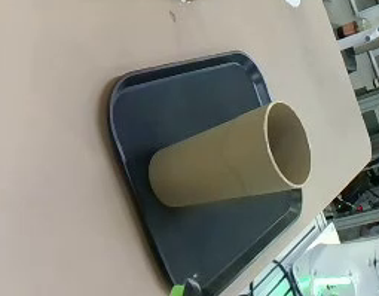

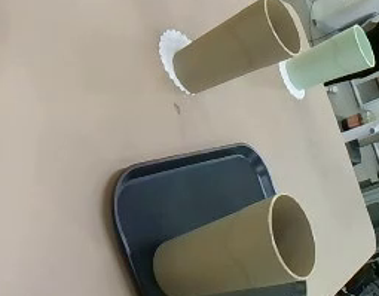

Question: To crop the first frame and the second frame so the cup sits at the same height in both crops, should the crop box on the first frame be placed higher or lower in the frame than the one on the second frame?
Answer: Higher

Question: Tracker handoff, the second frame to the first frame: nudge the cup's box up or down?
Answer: Up

